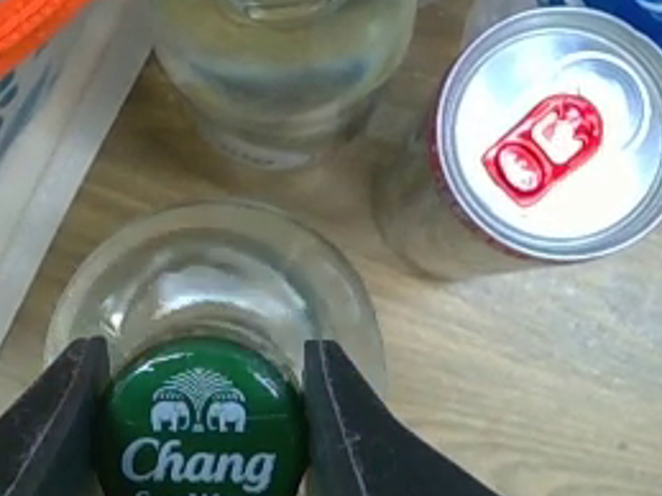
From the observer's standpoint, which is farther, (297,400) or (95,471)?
(297,400)

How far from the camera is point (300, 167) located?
1.093 ft

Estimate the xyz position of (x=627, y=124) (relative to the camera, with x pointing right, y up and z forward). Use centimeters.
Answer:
(5.9, 2.5, 20.5)

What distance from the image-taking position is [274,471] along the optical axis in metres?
0.094

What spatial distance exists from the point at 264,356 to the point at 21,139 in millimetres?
226

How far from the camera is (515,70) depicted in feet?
0.673

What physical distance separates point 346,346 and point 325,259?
15 mm

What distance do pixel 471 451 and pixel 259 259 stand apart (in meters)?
0.193

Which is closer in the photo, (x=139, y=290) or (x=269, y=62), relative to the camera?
(x=139, y=290)

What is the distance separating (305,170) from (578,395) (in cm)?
11.6

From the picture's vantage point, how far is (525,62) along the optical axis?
205 mm

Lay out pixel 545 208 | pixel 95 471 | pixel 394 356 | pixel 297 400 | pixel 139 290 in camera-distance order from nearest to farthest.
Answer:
pixel 95 471, pixel 297 400, pixel 139 290, pixel 545 208, pixel 394 356

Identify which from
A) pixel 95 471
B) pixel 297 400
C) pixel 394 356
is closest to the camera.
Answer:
pixel 95 471

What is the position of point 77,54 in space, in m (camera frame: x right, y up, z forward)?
(-0.084, 0.064, 0.327)

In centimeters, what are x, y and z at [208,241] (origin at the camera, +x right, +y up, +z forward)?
(-2.0, 0.1, 16.2)

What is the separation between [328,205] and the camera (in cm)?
33.6

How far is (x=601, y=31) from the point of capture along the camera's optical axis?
0.674ft

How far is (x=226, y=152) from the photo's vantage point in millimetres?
310

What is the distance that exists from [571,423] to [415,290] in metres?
0.066

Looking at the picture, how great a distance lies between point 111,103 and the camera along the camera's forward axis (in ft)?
1.087

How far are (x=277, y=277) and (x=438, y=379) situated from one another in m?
0.183

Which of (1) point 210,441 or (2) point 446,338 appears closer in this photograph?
(1) point 210,441

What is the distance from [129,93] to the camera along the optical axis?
0.336 metres
